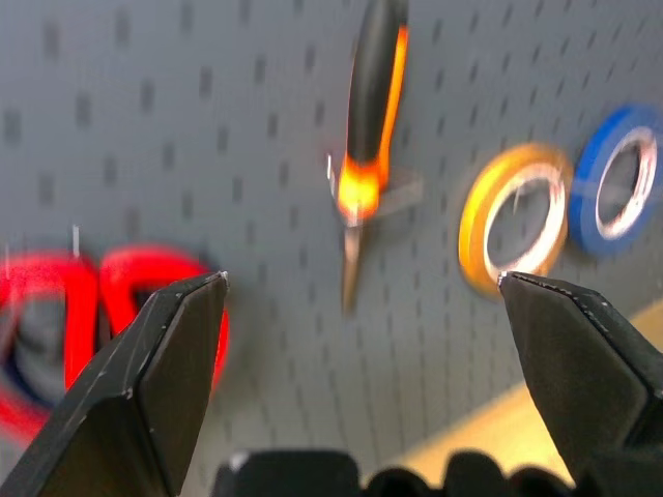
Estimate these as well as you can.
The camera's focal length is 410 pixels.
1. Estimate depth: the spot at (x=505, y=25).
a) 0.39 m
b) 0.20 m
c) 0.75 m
b
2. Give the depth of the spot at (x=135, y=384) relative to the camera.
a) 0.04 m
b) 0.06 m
b
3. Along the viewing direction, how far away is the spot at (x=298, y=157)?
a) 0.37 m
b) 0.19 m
b
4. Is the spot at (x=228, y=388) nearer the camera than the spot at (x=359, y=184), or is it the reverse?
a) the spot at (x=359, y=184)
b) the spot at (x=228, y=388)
a
